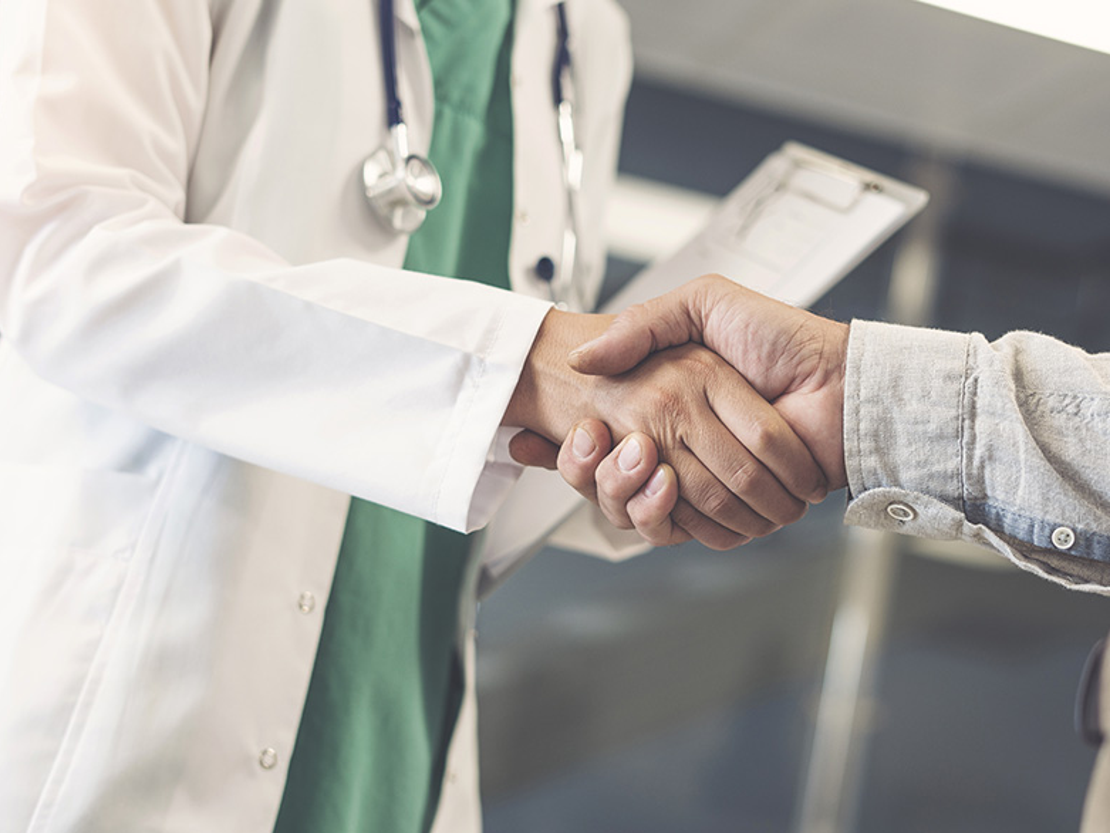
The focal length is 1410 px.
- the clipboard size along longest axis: 31.9 cm
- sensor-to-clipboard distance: 78.5 cm
